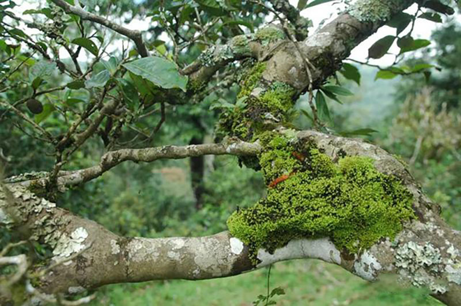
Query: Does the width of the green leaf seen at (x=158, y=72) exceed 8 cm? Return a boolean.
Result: false
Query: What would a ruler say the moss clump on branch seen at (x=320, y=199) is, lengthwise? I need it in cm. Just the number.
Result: 21.6
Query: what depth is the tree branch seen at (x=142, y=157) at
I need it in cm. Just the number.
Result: 93.3
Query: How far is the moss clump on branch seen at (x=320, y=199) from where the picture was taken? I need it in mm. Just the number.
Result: 818
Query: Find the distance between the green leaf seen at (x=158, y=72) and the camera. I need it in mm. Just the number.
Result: 850
